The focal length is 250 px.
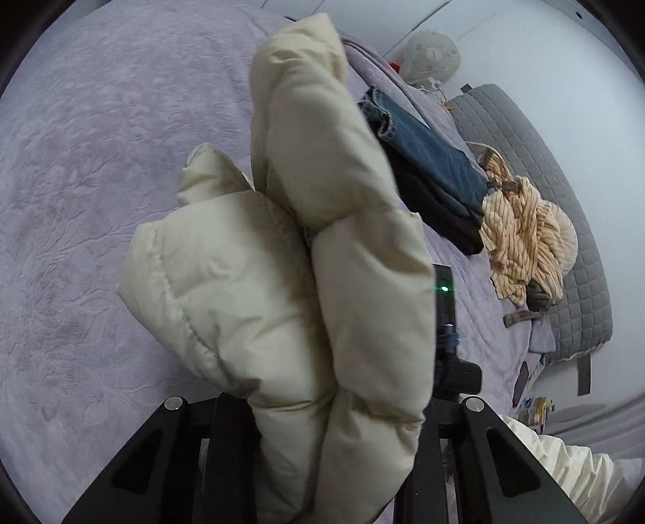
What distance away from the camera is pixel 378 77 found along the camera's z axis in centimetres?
67.9

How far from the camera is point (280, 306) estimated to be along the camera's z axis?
0.07m

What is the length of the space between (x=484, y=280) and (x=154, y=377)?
729mm

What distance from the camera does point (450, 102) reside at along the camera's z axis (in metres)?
1.13

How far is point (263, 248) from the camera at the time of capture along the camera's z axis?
7.0cm

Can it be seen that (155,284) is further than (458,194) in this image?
No

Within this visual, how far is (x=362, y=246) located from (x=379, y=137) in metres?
0.40

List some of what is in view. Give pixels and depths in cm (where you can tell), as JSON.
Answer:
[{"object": "lilac bed", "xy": [100, 160]}, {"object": "cream puffer jacket", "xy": [343, 201]}, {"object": "green light", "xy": [445, 289], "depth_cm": 22.7}, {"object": "plush toy", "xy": [433, 54]}, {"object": "black garment", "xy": [435, 218], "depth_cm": 49.1}, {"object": "striped tan cloth", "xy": [520, 237], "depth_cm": 66.7}]

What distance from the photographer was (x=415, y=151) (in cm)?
40.8

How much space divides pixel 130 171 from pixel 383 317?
0.916 ft

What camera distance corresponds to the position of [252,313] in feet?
0.20

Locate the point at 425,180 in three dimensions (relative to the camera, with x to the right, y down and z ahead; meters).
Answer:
(0.205, -0.191, 0.450)

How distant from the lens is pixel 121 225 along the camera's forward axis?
168mm

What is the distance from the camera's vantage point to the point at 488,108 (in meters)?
0.95

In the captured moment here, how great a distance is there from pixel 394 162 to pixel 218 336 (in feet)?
1.46

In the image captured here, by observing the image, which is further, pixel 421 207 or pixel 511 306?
pixel 511 306

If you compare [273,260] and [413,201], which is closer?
[273,260]

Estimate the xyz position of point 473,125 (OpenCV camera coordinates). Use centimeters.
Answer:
(82.7, -83.2, 102.0)
